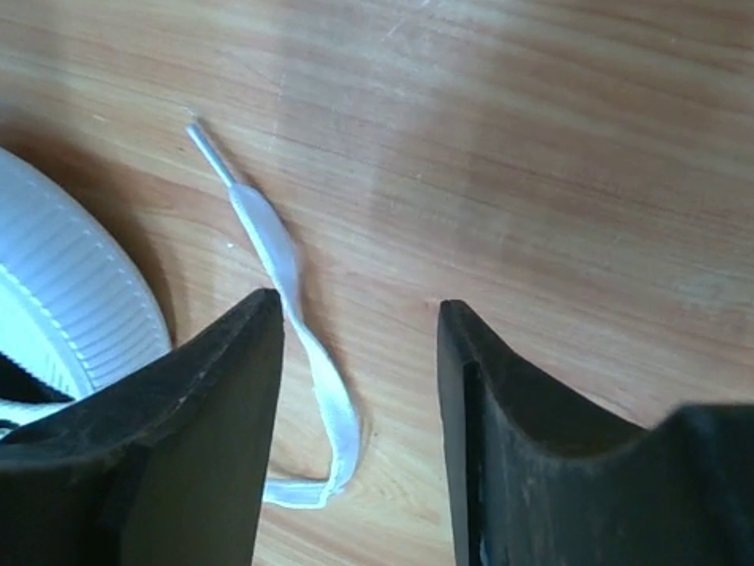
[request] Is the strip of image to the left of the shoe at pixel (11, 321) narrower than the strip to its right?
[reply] Yes.
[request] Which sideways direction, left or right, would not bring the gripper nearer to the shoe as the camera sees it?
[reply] Right.
